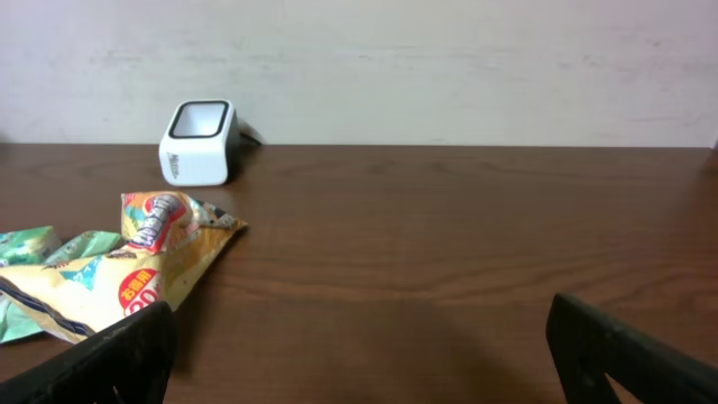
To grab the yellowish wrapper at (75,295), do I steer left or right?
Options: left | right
left
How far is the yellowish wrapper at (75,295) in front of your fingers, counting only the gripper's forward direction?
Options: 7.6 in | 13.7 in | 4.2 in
4.2 in
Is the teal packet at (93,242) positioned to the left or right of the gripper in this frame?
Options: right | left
left
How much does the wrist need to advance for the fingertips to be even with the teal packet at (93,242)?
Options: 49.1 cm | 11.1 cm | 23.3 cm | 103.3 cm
23.3 cm
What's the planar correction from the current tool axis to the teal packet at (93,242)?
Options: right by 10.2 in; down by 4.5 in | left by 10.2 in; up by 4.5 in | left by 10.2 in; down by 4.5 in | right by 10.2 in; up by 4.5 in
left by 10.2 in; down by 4.5 in
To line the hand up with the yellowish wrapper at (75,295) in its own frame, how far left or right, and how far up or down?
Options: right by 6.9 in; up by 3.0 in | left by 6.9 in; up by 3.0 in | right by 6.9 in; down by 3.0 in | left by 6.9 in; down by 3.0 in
left by 6.9 in; down by 3.0 in
